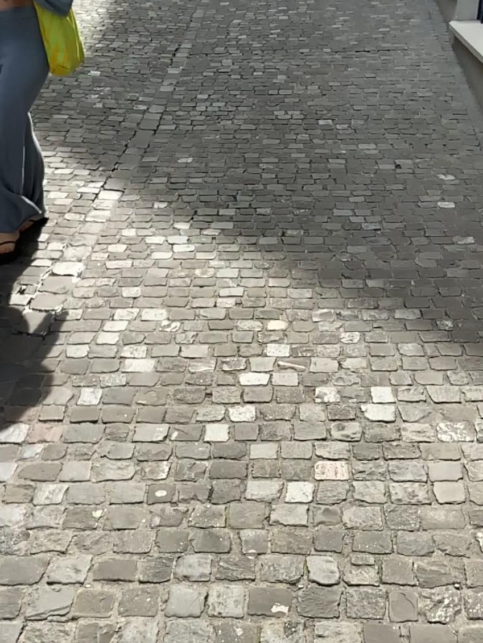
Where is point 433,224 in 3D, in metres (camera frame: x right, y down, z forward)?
(0.92, -0.46, 4.33)

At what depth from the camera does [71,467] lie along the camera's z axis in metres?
2.58

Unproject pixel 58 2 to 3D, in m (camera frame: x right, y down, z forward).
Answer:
(-0.75, -1.31, 3.84)

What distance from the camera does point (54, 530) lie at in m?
2.32

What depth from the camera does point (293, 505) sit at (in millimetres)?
2397

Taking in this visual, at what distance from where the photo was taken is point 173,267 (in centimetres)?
392

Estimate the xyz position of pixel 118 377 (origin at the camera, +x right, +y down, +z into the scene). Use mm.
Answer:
(-411, 189, 3062)

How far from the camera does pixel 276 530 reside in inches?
90.6

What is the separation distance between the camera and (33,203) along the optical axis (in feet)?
13.0

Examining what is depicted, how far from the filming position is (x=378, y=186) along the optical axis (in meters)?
4.86

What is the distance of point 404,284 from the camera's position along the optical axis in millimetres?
3696

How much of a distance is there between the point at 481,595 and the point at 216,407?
1082 millimetres

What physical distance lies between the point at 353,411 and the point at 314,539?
0.64 m

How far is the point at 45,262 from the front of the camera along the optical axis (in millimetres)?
4015
